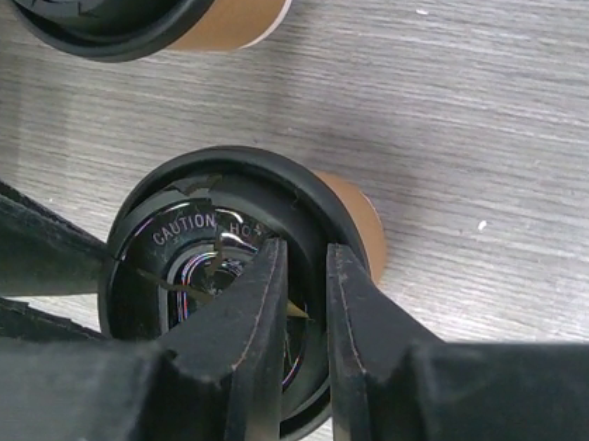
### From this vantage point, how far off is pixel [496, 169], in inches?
Roughly 9 in

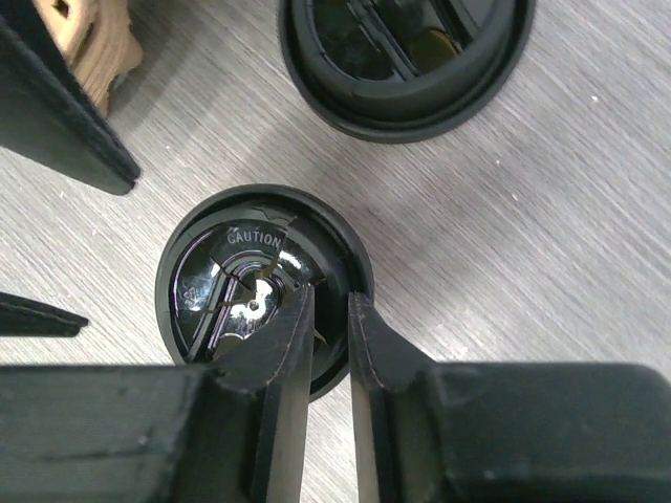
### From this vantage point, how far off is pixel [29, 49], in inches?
Roughly 3 in

